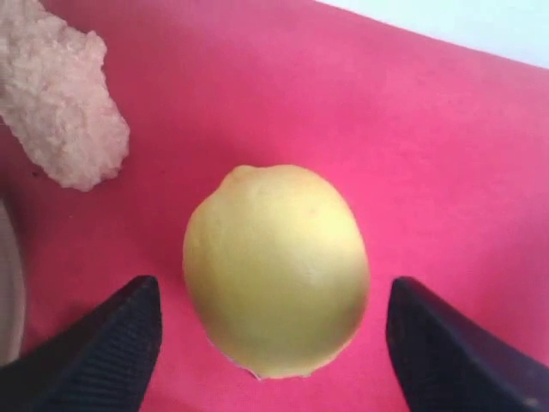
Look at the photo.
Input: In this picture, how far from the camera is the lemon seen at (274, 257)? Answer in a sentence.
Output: The lemon seen at (274, 257) sits 108 mm from the camera.
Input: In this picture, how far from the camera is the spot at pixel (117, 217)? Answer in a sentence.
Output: The spot at pixel (117, 217) sits 162 mm from the camera.
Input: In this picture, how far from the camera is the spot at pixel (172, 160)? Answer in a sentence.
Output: The spot at pixel (172, 160) sits 159 mm from the camera.
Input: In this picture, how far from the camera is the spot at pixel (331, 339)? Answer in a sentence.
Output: The spot at pixel (331, 339) sits 114 mm from the camera.
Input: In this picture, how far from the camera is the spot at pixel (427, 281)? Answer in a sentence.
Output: The spot at pixel (427, 281) sits 152 mm from the camera.
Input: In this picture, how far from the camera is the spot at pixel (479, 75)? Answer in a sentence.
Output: The spot at pixel (479, 75) sits 143 mm from the camera.
